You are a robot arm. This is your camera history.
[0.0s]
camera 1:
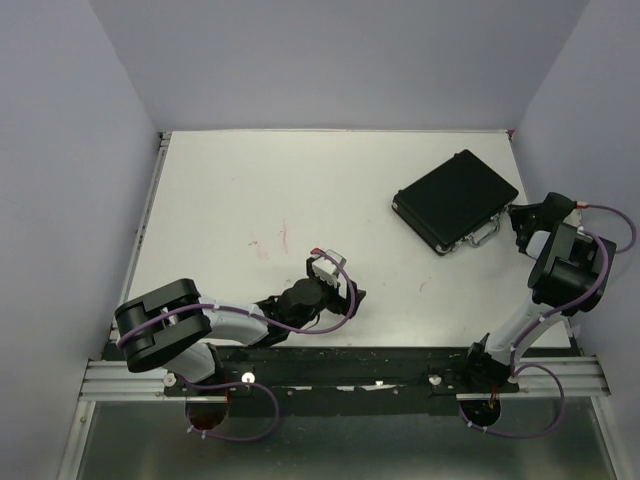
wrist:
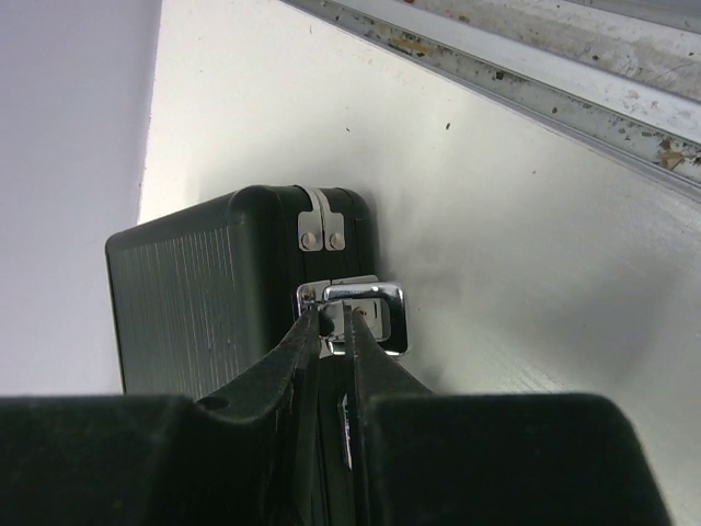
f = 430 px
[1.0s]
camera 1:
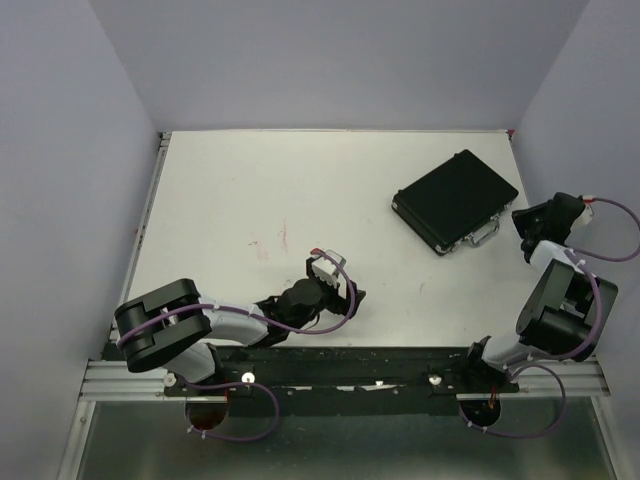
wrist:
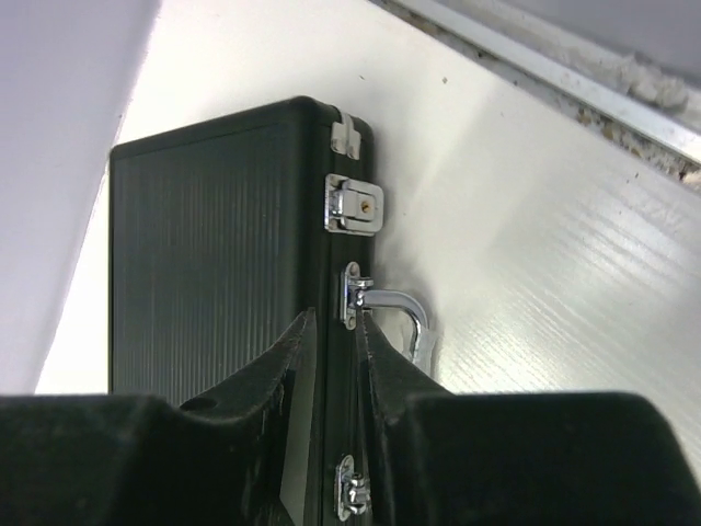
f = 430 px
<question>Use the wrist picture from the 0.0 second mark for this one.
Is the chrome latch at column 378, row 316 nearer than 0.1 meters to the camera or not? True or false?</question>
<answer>False.</answer>
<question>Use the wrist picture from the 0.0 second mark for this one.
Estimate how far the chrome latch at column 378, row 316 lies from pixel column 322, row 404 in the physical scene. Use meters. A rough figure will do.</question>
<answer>Looks like 0.04 meters.</answer>
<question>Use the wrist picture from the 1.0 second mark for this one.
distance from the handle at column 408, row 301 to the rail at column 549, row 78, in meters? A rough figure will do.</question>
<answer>Best guess: 0.13 meters.</answer>
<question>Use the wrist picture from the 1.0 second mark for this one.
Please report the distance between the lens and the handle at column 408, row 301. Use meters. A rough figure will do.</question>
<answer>Roughly 0.22 meters from the viewpoint.</answer>
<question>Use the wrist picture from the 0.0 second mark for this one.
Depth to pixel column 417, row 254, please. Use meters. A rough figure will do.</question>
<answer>Roughly 0.17 meters.</answer>
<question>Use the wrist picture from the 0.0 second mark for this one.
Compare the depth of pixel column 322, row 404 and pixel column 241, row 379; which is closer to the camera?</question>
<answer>The closer one is pixel column 241, row 379.</answer>
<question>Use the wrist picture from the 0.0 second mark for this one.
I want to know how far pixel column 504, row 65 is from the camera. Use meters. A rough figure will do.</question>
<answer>Roughly 0.16 meters.</answer>
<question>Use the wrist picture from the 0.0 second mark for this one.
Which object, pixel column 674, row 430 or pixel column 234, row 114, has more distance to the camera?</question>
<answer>It's pixel column 234, row 114.</answer>
